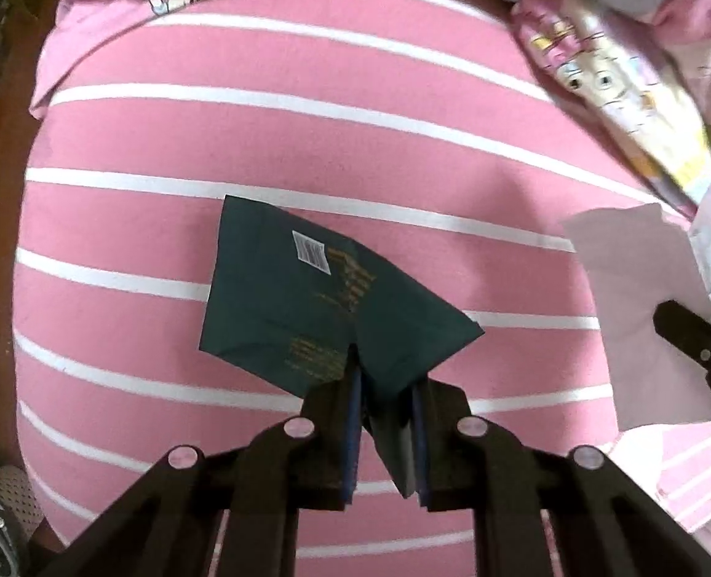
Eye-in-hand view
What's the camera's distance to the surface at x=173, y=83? 21.3 centimetres
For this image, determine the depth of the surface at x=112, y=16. 19.0 centimetres
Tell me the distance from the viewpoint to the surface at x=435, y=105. 24.9 centimetres
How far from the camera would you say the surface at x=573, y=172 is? 27.5 centimetres
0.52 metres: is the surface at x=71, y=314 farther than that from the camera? no
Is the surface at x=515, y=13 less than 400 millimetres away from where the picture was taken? yes
